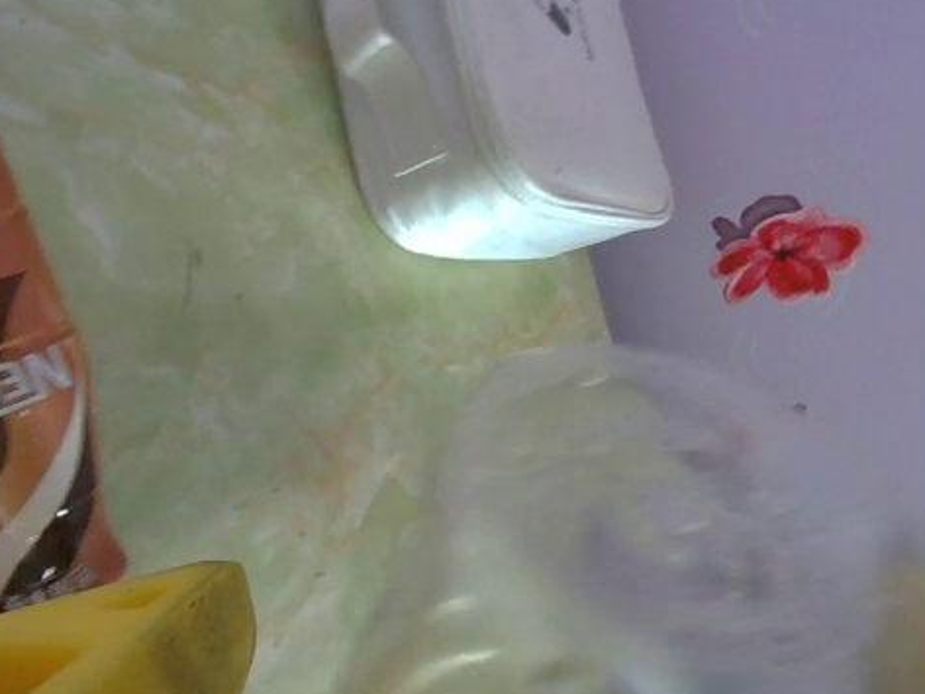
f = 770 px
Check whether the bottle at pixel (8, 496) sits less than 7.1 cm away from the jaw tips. No
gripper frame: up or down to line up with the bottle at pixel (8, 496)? Down
